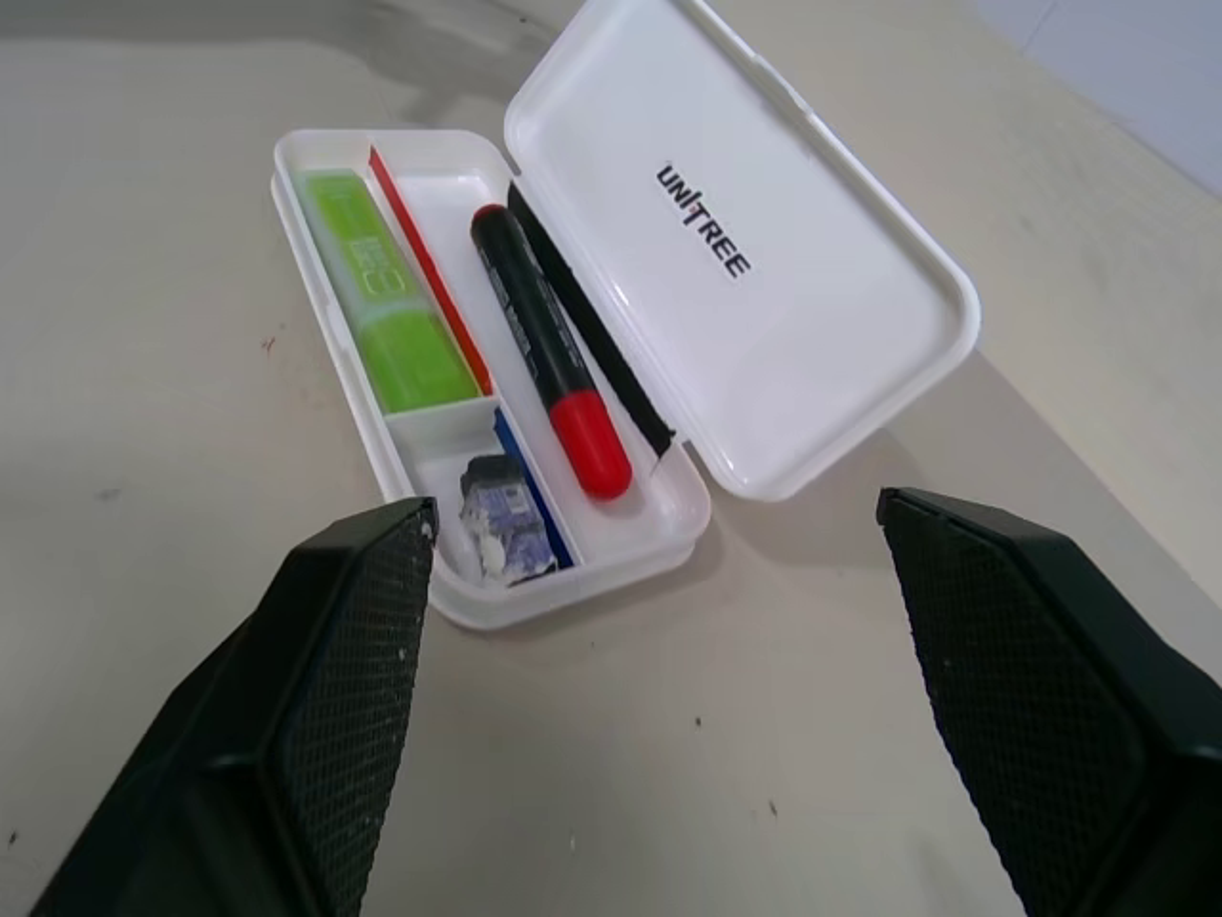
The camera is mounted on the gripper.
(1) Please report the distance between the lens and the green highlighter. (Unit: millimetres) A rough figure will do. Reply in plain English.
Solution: The depth at the green highlighter is 230 millimetres.
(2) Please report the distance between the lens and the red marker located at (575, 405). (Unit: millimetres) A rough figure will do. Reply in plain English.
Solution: The depth at the red marker located at (575, 405) is 243 millimetres.
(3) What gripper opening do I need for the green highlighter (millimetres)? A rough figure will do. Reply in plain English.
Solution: The estimated width of the green highlighter is 26 millimetres.
